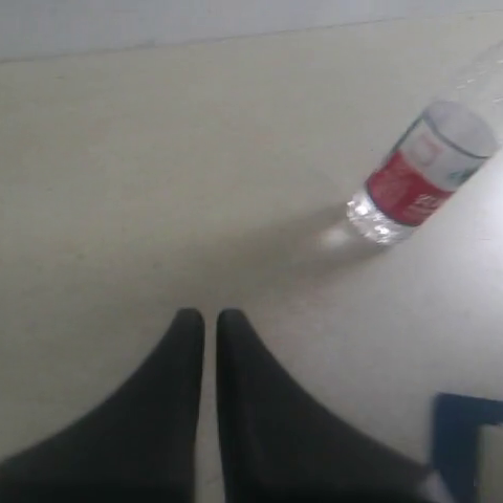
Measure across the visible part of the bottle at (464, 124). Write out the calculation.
Real size ≈ 6.0 cm
Edges: (437, 97), (493, 153)
Apparent size = √((493 − 437)² + (153 − 97)²) = 79 px
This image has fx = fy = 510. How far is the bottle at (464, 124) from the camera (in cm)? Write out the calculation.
Depth = focal length × real size ÷ apparent size = 510 × 6.0 ÷ 79 = 38.7 cm
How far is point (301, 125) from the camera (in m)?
0.566
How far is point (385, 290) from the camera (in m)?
0.455
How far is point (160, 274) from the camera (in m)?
0.388
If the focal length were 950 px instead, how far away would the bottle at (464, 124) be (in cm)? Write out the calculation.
Depth = focal length × real size ÷ apparent size = 950 × 6.0 ÷ 79 = 72.2 cm
